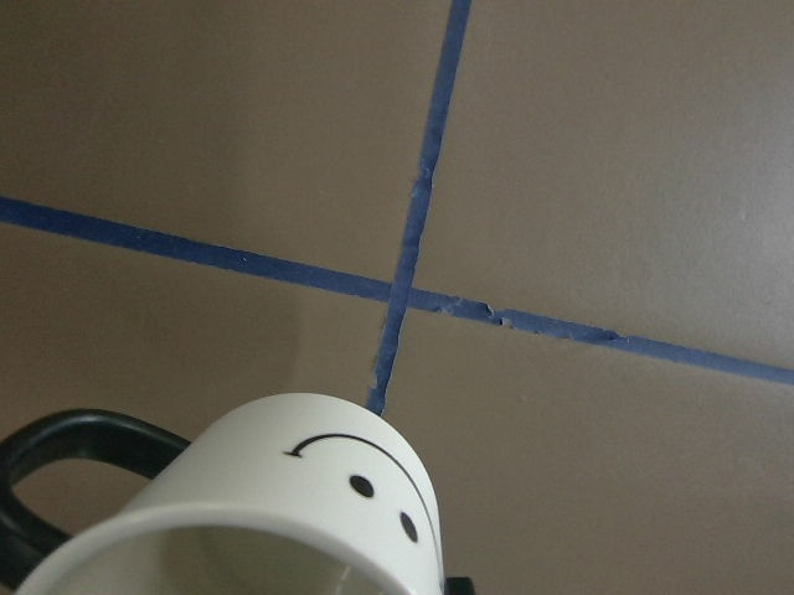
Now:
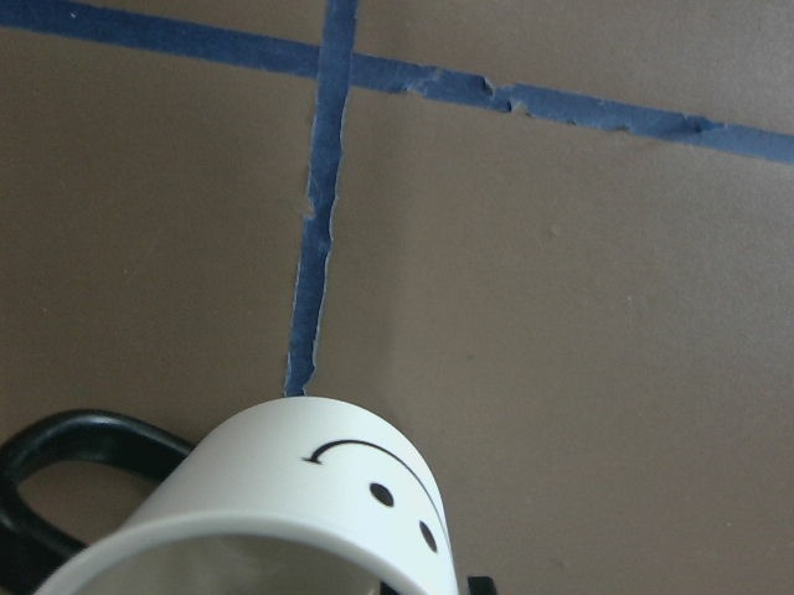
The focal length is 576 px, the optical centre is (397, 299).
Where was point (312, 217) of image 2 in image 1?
[375, 387]
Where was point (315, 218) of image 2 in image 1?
[377, 388]
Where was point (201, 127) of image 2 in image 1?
[314, 329]
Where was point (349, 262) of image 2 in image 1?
[395, 415]
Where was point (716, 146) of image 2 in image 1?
[621, 349]
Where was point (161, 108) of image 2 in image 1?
[291, 317]
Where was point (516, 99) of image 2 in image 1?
[505, 318]
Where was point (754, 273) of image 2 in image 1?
[642, 427]
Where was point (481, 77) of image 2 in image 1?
[486, 304]
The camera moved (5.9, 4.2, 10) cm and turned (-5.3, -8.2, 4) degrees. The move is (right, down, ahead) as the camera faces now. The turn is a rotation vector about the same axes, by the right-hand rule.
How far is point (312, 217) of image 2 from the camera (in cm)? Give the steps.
Match in image 1: (375, 387)
Lens distortion: small
With the camera's turn undone = (375, 387) rotated by (5.3, 8.2, -4) degrees = (462, 332)
Parallax in x = 462 - 312 = 150 px
Pixels from centre = 462 - 397 = 65 px
Depth = (focal length × move right - pixels from centre × move ahead) / parallax = (576 × 5.9 - 65 × 10) / 150 = (3398.4 - 650) / 150 = 2748.4 / 150 = 18.3 cm
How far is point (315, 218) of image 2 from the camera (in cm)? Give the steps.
Match in image 1: (377, 388)
Lens distortion: small
With the camera's turn undone = (377, 388) rotated by (5.3, 8.2, -4) degrees = (464, 333)
Parallax in x = 464 - 315 = 149 px
Pixels from centre = 464 - 397 = 67 px
Depth = (focal length × move right - pixels from centre × move ahead) / parallax = (576 × 5.9 - 67 × 10) / 149 = (3398.4 - 670) / 149 = 2728.4 / 149 = 18.3 cm
